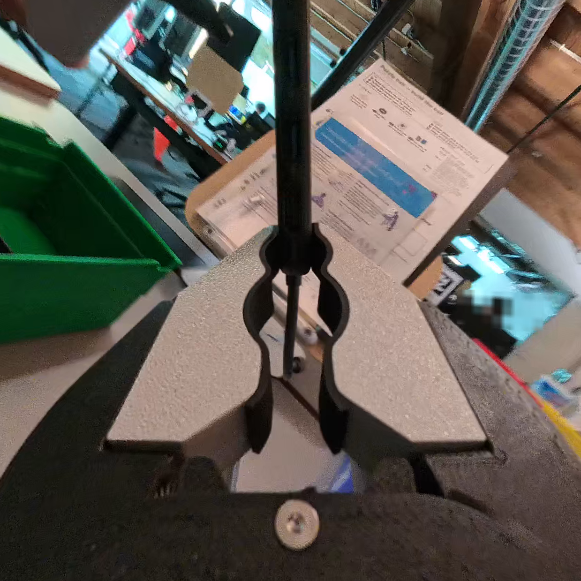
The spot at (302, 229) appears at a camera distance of 12 centimeters.
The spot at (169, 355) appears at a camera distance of 8 centimeters.
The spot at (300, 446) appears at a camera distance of 48 centimeters.
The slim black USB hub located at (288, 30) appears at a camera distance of 10 centimeters.
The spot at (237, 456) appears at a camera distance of 8 centimeters.
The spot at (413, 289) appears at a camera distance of 52 centimeters.
